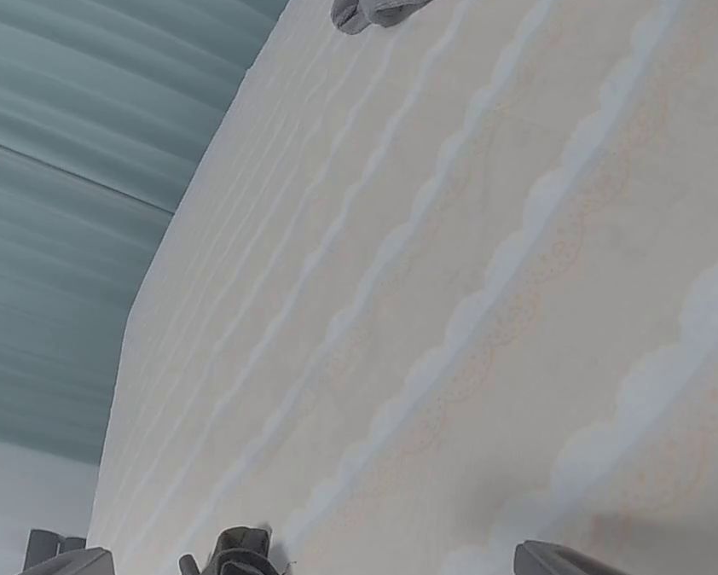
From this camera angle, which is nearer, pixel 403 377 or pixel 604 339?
pixel 604 339

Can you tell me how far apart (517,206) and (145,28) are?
151.7 centimetres

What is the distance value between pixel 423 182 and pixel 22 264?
1830 mm

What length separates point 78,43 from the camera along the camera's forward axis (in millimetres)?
1175

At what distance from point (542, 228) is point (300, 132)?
35.7 centimetres

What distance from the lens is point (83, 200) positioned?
56.40 inches

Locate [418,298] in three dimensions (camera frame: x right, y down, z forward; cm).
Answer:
(2.8, 0.5, 20.8)

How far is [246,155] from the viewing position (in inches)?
26.08

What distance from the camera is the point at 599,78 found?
0.17 metres

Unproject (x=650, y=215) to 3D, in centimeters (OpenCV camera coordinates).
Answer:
(9.3, -2.4, 13.0)

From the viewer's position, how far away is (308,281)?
311 mm

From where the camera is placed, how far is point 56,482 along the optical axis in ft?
6.23

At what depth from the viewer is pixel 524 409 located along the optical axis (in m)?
0.14

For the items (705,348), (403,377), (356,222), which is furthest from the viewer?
(356,222)

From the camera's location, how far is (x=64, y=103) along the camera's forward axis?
125.3 cm

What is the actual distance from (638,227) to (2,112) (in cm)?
177.0

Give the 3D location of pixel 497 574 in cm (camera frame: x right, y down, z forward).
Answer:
(4.6, 8.9, 12.1)

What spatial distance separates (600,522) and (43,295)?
6.525 feet

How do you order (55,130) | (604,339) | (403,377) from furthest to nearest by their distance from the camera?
(55,130)
(403,377)
(604,339)

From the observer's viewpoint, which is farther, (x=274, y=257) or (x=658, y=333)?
(x=274, y=257)

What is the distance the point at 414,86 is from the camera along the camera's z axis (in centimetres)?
28.9

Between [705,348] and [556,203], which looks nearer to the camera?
[705,348]

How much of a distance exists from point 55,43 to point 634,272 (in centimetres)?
167.0
